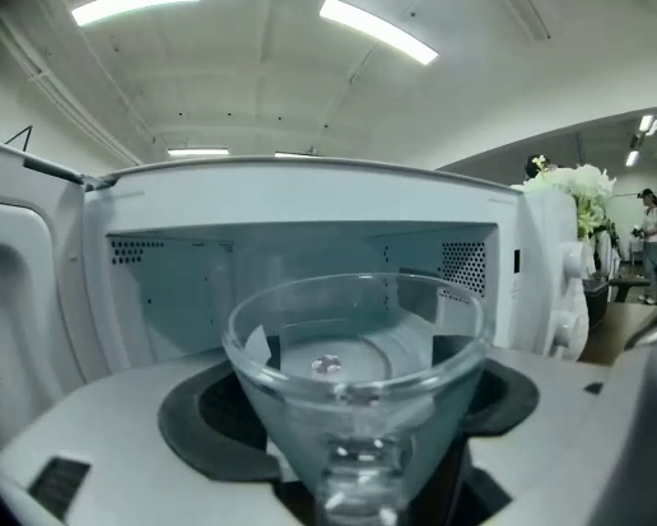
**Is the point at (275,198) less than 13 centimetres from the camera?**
Yes

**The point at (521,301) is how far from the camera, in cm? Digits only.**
13.2

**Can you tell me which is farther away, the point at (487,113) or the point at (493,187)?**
point at (487,113)

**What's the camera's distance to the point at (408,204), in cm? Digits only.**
10.6

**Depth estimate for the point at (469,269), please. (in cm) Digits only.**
16.2

